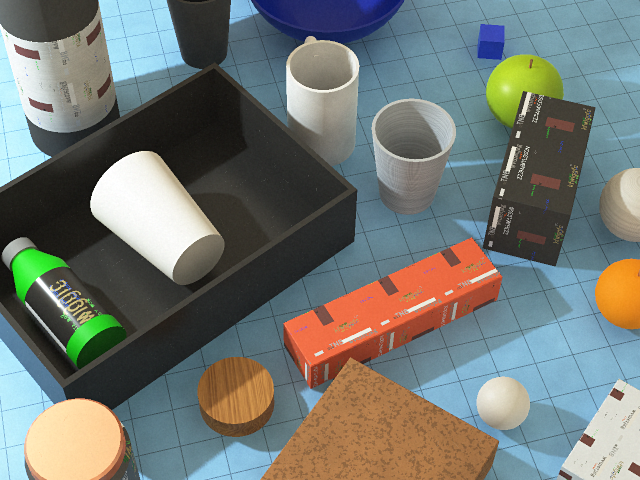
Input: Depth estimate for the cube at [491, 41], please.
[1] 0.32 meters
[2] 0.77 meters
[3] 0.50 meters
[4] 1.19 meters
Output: 4
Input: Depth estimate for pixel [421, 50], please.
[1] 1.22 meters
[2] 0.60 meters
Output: 1
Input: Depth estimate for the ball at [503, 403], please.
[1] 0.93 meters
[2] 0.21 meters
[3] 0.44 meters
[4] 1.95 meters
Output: 1
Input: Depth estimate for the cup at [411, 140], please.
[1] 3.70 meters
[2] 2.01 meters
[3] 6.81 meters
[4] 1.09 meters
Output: 4
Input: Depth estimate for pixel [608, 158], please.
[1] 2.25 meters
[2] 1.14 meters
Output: 2
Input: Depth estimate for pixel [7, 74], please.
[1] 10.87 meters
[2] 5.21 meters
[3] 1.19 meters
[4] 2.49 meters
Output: 3
